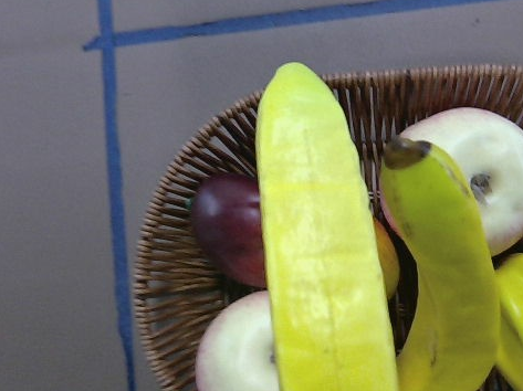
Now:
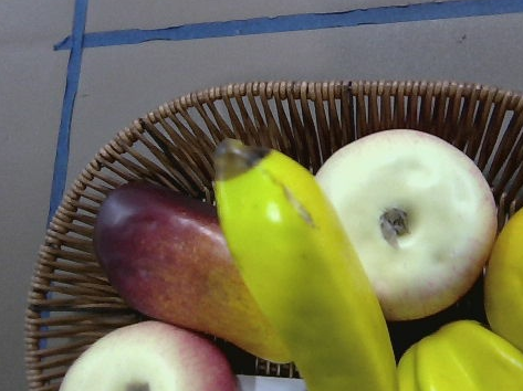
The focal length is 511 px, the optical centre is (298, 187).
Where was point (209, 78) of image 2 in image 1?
[254, 71]
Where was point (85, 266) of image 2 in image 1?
[175, 254]
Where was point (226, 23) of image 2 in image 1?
[261, 17]
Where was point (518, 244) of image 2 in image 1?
out of view
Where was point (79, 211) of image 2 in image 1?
[166, 205]
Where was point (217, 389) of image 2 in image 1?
hidden
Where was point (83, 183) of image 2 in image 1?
[170, 179]
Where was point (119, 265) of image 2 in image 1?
[231, 248]
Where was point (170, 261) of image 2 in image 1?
hidden
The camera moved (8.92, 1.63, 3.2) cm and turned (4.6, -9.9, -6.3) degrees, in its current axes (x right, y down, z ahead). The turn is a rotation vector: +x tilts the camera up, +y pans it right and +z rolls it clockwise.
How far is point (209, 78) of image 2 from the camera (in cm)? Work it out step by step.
Same point in image 1: (254, 71)
Lens distortion: small
Without the rotation = (254, 71) rotated by (-4.6, 9.9, 6.3) degrees = (353, 114)
Shift in x = 353 - 209 = 144 px
Pixels from centre = 353 - 298 = 55 px
Depth = (focal length * move right - pixels from centre * move ahead) / shift = (511 * 8.92 - 55 * 3.2) / 144 = (4558.12 - 176) / 144 = 4382.12 / 144 = 30.4 cm
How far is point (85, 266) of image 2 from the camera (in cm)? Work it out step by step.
Same point in image 1: (175, 254)
Lens distortion: small
Without the rotation = (175, 254) rotated by (-4.6, 9.9, 6.3) degrees = (256, 285)
Shift in x = 256 - 85 = 171 px
Pixels from centre = 256 - 298 = -42 px
Depth = (focal length * move right - pixels from centre * move ahead) / shift = (511 * 8.92 - (-42) * 3.2) / 171 = (4558.12 - (-134.4)) / 171 = 4692.52 / 171 = 27.4 cm
